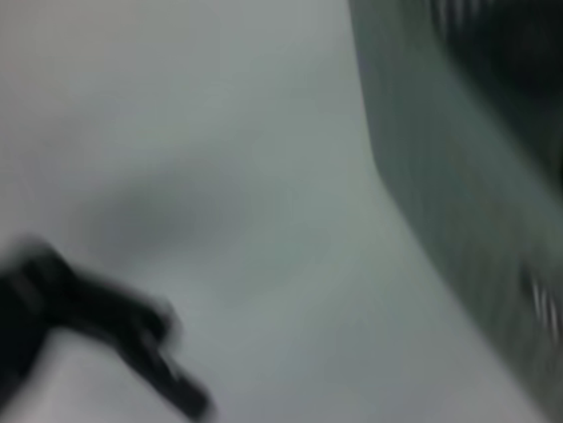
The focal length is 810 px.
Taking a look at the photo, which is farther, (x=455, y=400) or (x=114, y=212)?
(x=114, y=212)

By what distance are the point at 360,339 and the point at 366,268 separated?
0.035 m

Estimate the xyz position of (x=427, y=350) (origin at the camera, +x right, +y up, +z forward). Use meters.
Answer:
(0.067, -0.064, 0.371)

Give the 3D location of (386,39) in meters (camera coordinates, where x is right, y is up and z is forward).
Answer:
(0.034, 0.056, 0.265)

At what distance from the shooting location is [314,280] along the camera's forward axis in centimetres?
39.1

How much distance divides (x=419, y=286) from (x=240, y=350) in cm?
9.0

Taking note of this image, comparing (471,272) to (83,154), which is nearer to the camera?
(471,272)

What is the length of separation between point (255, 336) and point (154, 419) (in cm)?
6.1

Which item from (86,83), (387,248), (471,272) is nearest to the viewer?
(471,272)

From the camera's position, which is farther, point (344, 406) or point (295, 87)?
point (295, 87)

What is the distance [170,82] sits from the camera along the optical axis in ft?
1.465

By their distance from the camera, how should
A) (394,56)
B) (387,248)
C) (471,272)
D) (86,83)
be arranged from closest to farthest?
(394,56) → (471,272) → (387,248) → (86,83)

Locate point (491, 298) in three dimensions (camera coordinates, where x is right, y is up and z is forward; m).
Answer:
(0.083, -0.034, 0.319)

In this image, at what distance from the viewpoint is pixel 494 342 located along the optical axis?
1.154ft

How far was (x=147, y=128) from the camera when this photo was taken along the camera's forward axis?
17.22 inches

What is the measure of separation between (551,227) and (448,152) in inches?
2.29

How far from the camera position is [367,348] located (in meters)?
0.375

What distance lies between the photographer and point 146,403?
0.381 m

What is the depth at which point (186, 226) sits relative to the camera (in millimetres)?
413

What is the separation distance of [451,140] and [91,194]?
0.747ft

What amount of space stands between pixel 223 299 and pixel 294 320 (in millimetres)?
37

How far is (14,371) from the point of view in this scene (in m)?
0.252

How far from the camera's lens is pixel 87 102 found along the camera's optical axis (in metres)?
0.450
